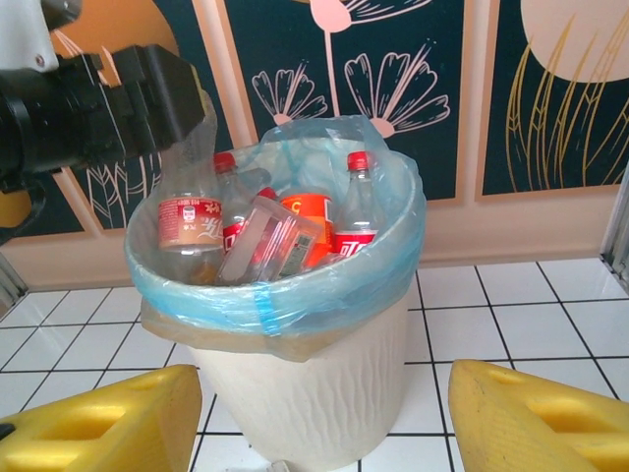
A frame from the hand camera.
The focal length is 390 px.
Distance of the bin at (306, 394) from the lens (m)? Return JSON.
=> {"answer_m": 0.329}
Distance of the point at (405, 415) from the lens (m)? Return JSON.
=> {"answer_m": 0.471}
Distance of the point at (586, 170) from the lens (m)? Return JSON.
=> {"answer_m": 0.598}
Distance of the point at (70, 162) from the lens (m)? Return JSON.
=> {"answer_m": 0.234}
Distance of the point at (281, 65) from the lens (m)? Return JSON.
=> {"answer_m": 0.551}
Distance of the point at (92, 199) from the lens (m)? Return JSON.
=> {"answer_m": 0.716}
